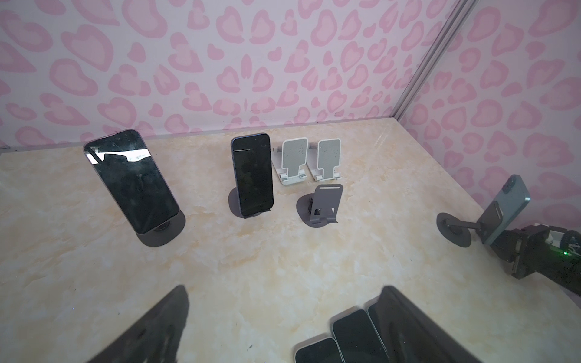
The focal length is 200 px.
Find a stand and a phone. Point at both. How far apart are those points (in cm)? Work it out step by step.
Stand: pixel (317, 206), depth ≈ 40.8 cm
Phone: pixel (251, 148), depth ≈ 35.4 cm
Gap across the image ≈ 16.0 cm
Depth gap = 40.8 - 35.4 = 5.4 cm
Total distance = sqrt(gap across the image^2 + depth gap^2) = sqrt(16.0^2 + 5.4^2) = 16.9 cm
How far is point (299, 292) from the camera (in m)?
0.36
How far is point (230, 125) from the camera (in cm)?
61.3
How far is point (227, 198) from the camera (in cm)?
45.4
